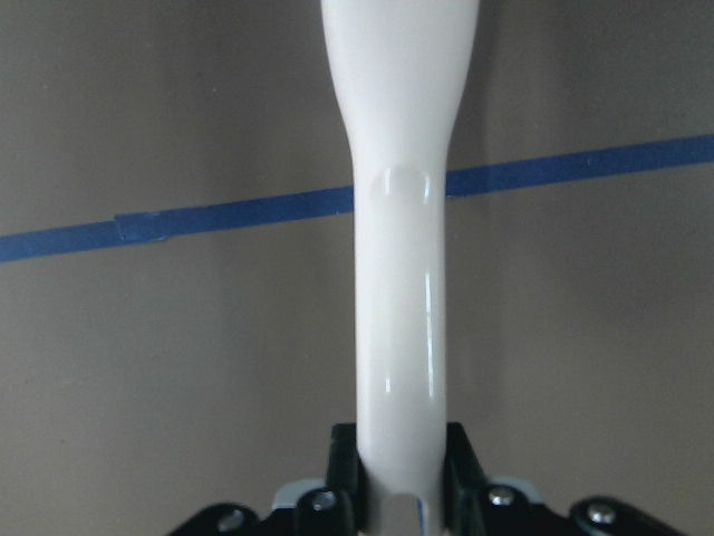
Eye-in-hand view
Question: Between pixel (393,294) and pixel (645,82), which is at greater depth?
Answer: pixel (645,82)

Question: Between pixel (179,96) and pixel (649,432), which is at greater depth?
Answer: pixel (649,432)

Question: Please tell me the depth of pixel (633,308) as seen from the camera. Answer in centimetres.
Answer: 20.3

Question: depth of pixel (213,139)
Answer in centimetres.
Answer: 18.1

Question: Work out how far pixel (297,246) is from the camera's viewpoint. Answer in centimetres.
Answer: 19.3

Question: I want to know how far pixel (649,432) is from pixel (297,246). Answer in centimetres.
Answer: 17.0

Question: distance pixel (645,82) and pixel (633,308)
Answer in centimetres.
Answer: 8.5

